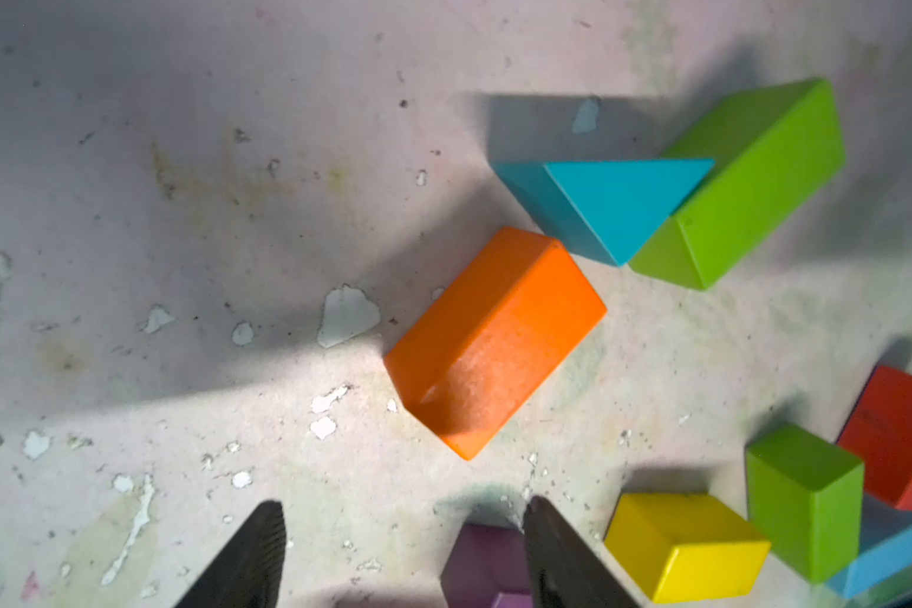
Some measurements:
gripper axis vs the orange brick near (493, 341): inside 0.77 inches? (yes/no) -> no
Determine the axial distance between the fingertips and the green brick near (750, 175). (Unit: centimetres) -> approx. 5.0 centimetres
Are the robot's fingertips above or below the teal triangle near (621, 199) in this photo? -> below
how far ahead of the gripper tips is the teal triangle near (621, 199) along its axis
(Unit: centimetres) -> approx. 3.9 centimetres
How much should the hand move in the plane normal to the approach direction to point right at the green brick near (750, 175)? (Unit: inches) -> 3.9 inches to the right, 2.3 inches up
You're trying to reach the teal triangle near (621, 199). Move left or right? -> right
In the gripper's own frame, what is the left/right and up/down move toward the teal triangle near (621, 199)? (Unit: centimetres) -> 5.7 centimetres to the right, 5.6 centimetres up
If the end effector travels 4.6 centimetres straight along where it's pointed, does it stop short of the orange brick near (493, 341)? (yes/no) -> no
